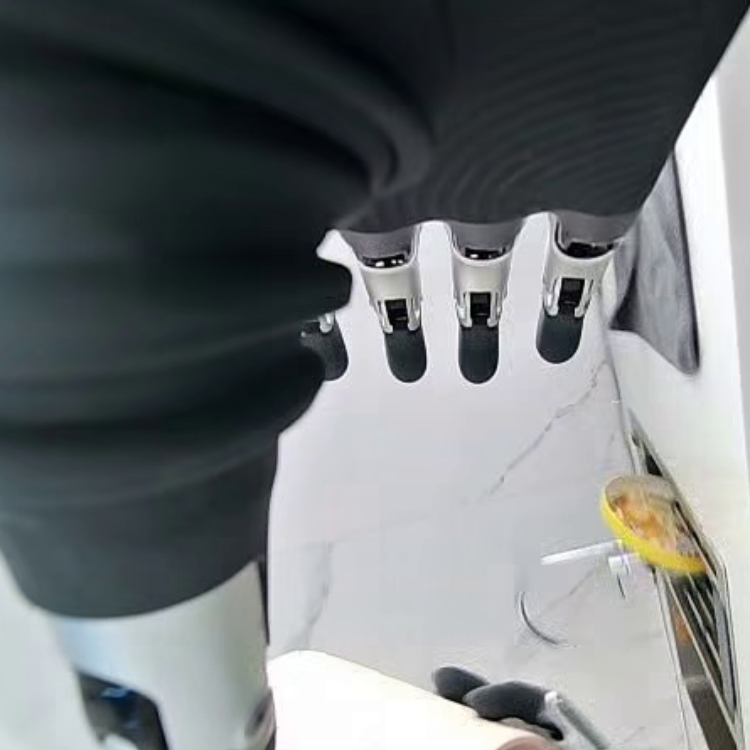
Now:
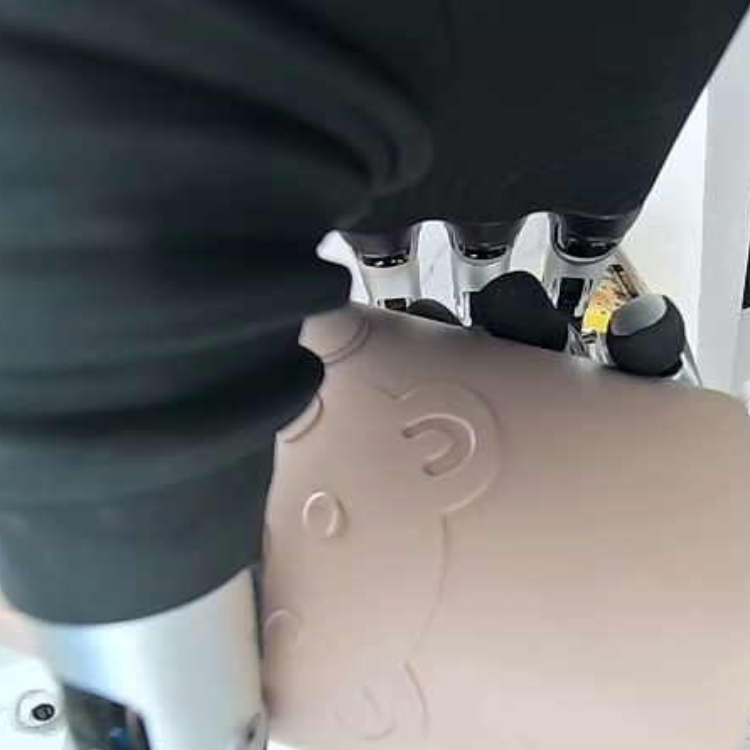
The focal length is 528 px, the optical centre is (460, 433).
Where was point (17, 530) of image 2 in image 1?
on the gripper
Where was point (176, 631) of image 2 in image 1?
on the gripper
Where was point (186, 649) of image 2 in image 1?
on the gripper
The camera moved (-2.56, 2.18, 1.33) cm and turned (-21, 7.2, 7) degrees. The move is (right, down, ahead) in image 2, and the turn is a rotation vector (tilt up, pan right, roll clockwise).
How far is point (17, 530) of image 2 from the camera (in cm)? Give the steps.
Same point in image 1: it moves with the camera, so can't triangulate
Estimated depth: about 5.3 cm
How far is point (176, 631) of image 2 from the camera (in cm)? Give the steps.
Same point in image 1: it moves with the camera, so can't triangulate
Estimated depth: about 6.3 cm
